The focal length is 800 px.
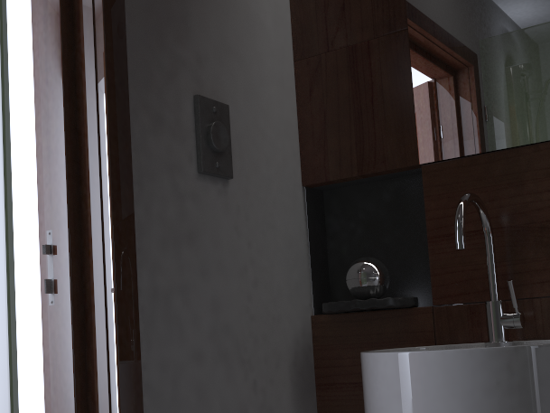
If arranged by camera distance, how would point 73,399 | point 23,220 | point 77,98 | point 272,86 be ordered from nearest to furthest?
point 73,399 < point 77,98 < point 272,86 < point 23,220

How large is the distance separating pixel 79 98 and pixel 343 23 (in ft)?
2.48

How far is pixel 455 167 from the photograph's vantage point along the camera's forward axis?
1771 millimetres

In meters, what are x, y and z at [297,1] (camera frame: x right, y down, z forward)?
(0.06, -0.51, 2.05)

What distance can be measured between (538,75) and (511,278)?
16.7 inches

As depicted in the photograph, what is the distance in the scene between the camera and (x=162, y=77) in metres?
1.59

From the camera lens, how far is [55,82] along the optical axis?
1478 mm

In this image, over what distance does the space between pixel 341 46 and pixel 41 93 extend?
777 mm

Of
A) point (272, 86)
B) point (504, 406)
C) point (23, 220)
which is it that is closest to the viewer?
point (504, 406)

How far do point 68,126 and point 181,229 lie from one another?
291 millimetres

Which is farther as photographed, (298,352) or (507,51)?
(298,352)

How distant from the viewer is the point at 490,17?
1761mm

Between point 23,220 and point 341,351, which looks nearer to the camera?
point 341,351

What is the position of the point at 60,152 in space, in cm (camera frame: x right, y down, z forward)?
(-39, -10, 145)

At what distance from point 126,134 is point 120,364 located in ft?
1.38

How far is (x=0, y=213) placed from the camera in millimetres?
303

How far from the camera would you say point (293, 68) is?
80.1 inches

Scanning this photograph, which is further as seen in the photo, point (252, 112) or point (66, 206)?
point (252, 112)

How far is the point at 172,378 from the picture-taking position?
4.86 feet

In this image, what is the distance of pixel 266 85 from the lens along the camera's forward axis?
1.91 metres

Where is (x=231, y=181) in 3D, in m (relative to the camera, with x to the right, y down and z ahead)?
(-0.09, -0.05, 1.74)

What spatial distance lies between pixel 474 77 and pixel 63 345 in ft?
3.38

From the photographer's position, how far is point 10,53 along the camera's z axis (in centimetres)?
331
